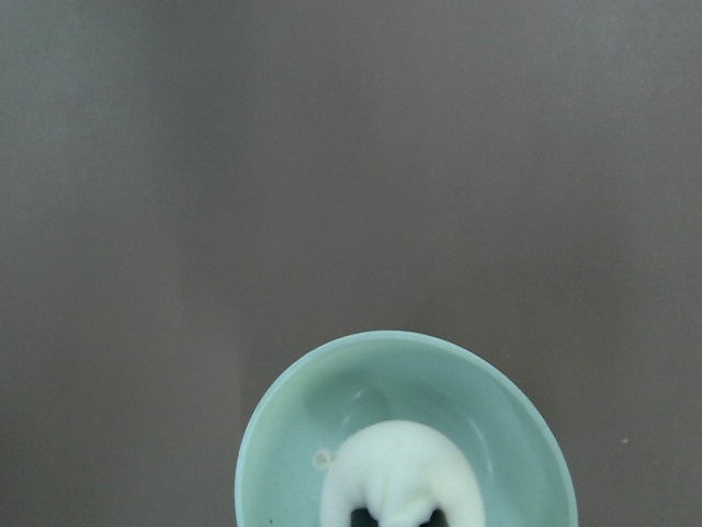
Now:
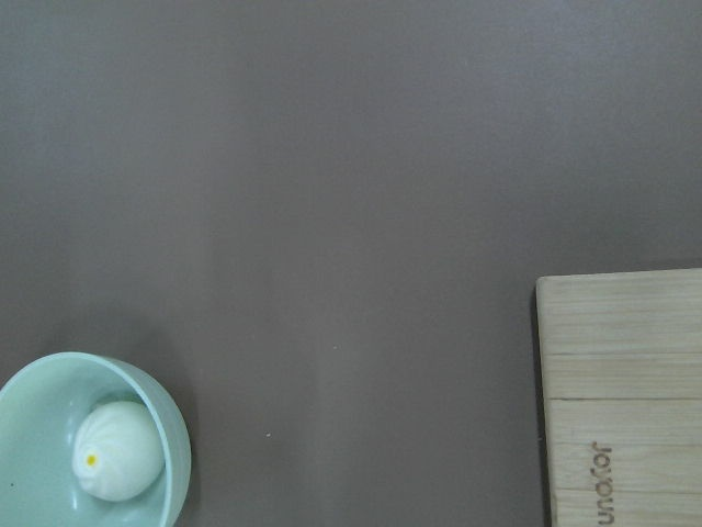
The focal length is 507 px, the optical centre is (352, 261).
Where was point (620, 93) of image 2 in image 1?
out of view
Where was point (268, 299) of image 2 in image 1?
[607, 255]
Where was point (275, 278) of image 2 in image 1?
[617, 226]
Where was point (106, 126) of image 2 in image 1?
[336, 43]
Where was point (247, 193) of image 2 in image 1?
[560, 115]
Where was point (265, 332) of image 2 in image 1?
[608, 301]
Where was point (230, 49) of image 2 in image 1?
out of view
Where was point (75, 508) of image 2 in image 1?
out of view
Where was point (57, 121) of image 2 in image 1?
[262, 41]
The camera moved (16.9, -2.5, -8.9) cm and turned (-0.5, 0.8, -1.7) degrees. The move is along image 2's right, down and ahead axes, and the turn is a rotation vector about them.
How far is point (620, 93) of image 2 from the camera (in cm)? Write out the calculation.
Same point in image 1: out of view, so can't triangulate
Estimated depth ≈ 28.5 cm
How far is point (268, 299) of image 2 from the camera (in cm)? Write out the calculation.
Same point in image 1: (607, 255)
Lens distortion: small
Corrected for the turn = (607, 255) rotated by (0.5, -0.8, 1.7) degrees = (598, 258)
Disparity in x = 598 - 268 = 330 px
Pixels from centre = 598 - 352 = 246 px
Depth = (focal length · move right - pixels from centre · move ahead) / disparity = (507 · 16.9 - 246 · (-8.9)) / 330 = (8568.3 - (-2189.4)) / 330 = 10757.7 / 330 = 32.6 cm
